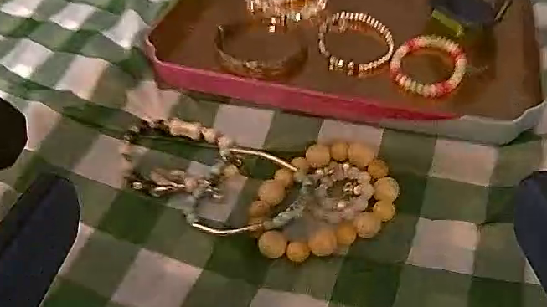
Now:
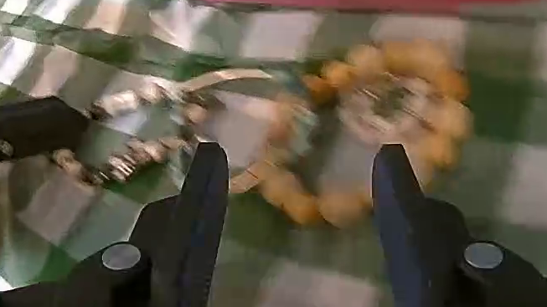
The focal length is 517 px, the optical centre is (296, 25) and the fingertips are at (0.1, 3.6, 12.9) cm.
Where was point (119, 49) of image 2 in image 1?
[94, 115]
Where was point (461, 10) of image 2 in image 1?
[374, 122]
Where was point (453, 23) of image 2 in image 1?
[373, 132]
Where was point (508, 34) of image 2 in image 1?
[411, 143]
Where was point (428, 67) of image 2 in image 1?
[362, 162]
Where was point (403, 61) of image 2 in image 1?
[343, 156]
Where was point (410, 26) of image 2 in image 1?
[342, 131]
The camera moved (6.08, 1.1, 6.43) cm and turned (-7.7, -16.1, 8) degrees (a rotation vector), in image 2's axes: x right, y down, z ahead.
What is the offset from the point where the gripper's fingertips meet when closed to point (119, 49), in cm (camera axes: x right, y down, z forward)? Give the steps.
Same point in image 1: (94, 115)
Lens distortion: noticeable, but triangulation still works here
With the camera's turn undone = (94, 115) rotated by (7.7, 16.1, -8) degrees = (259, 56)
Disparity in x = 259 − 119 = 140 px
Pixels from centre = 259 − 296 = -37 px
Depth = (focal length × move right − pixels from centre × move ahead) ÷ disparity = (517 × 6.08 − (-37) × 6.43) ÷ 140 = (3143.36 − (-237.91)) ÷ 140 = 3381.27 ÷ 140 = 24.2 cm
Right of the camera ≈ -8.6 cm
Down from the camera ≈ 1.2 cm
Offset = (right, down, depth) − fingertips = (-8.6, 1.2, 24.2) − (0.1, 3.6, 12.9) = (-8.7, -2.4, 11.3) cm
Is that point where the fingertips would close? no
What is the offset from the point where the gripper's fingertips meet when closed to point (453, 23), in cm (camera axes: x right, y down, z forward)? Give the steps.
Same point in image 1: (373, 132)
Lens distortion: small
With the camera's turn undone = (373, 132) rotated by (7.7, 16.1, -8) degrees = (540, 44)
Disparity in x = 540 − 453 = 87 px
Pixels from centre = 540 − 296 = 244 px
Depth = (focal length × move right − pixels from centre × move ahead) ÷ disparity = (517 × 6.08 − 244 × 6.43) ÷ 87 = (3143.36 − 1568.92) ÷ 87 = 1574.44 ÷ 87 = 18.1 cm
Right of the camera ≈ 5.7 cm
Down from the camera ≈ -0.1 cm
Offset = (right, down, depth) − fingertips = (5.7, -0.1, 18.1) − (0.1, 3.6, 12.9) = (5.6, -3.7, 5.2) cm
Is that point where the fingertips would close? no
